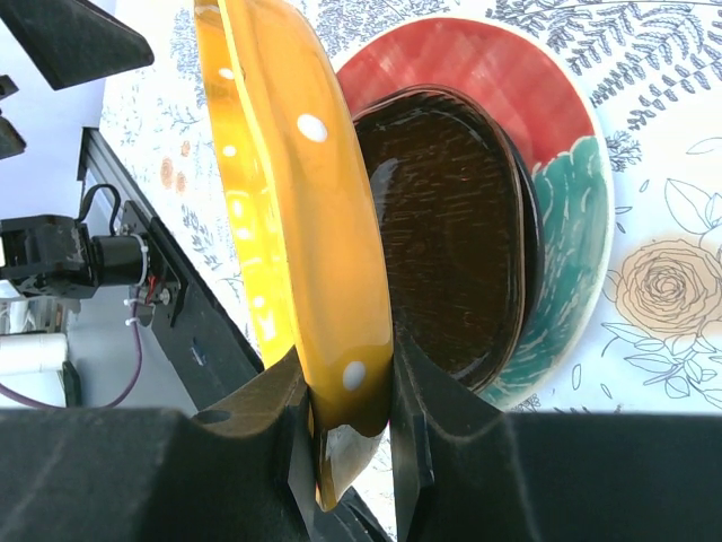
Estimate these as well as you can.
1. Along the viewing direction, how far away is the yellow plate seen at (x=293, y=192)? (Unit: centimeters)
9.0
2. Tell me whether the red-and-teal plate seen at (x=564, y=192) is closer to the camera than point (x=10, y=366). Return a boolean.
true
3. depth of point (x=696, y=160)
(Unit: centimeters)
17.4
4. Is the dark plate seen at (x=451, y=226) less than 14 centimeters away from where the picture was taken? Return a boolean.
false
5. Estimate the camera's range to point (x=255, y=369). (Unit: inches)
16.0
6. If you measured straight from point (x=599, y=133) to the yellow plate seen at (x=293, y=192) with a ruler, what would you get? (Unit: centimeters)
14.0
